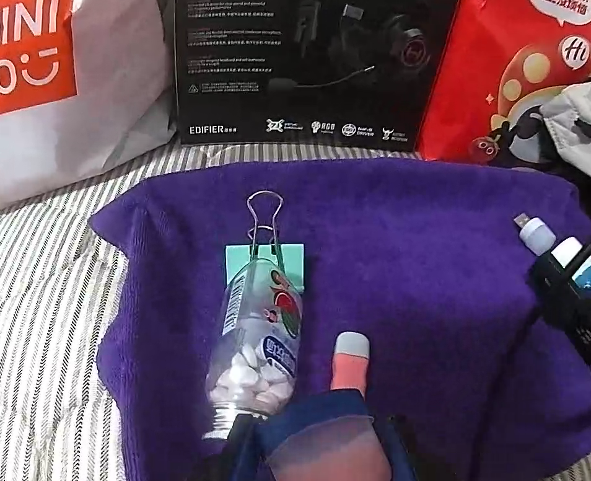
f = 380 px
**Is the pink tube at (349,369) farther from the camera than the black headset box at (321,22)?**
no

**Which sits in front relative to the camera, the purple towel at (420,270) or the spot at pixel (420,125)?**
The closer one is the purple towel at (420,270).

**From the black headset box at (321,22), how far is the spot at pixel (203,222)?**
Around 6.9 inches, point to point.

**What's the z-distance of the spot at pixel (398,240) from the camera?**
It's 9.6 inches away.

**From the camera's point of view, is the spot at pixel (129,430) or the spot at pixel (440,225) farther away?**
The spot at pixel (440,225) lies farther out.

**how far away is the spot at pixel (63,348) from the camera in this shot**
I'd say 7.0 inches.

**Tell me how far into the scene the spot at pixel (203,222) sits, measured from the camera.**
8.9 inches.

**What's the camera depth reading for the spot at pixel (362,288)?**
Roughly 8.3 inches from the viewpoint.

